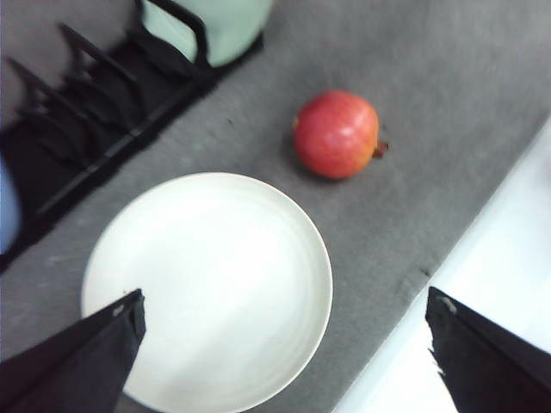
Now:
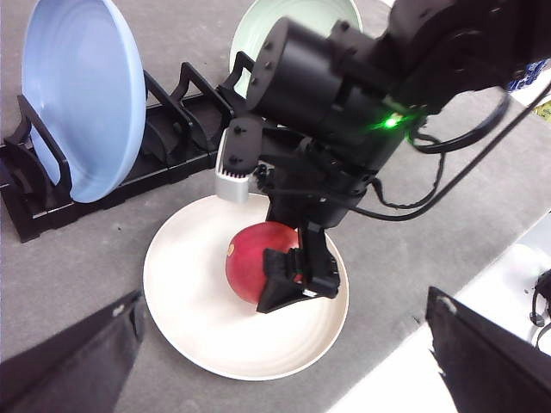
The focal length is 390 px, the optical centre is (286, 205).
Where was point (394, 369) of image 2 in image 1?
[404, 342]
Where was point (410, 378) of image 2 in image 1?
[424, 347]
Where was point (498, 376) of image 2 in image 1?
on the gripper
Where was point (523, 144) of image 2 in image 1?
out of view
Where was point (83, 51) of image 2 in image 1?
out of view
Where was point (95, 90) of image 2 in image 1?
out of view
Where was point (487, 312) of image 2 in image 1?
[514, 235]
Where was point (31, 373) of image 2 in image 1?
on the gripper
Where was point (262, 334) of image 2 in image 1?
[240, 346]
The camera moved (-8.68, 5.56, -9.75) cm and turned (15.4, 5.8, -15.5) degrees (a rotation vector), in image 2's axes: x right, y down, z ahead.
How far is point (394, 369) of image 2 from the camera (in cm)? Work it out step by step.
Match in image 1: (404, 342)
Lens distortion: small
Without the rotation = (404, 342) rotated by (-15.4, -5.8, 15.5) degrees = (316, 496)
Disparity in y = 496 - 369 = 127 px
Pixels from centre = 496 - 205 = 291 px
Depth = (focal length × move down - pixels from centre × move ahead) / disparity = (390 × 5.56 - 291 × (-9.75)) / 127 = (2168.4 - (-2837.25)) / 127 = 5005.65 / 127 = 39.4 cm
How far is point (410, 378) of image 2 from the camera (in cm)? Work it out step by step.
Match in image 1: (424, 347)
Lens distortion: small
Without the rotation = (424, 347) rotated by (-15.4, -5.8, 15.5) degrees = (336, 508)
Disparity in y = 508 - 378 = 130 px
Pixels from centre = 508 - 205 = 303 px
Depth = (focal length × move down - pixels from centre × move ahead) / disparity = (390 × 5.56 - 303 × (-9.75)) / 130 = (2168.4 - (-2954.25)) / 130 = 5122.65 / 130 = 39.4 cm
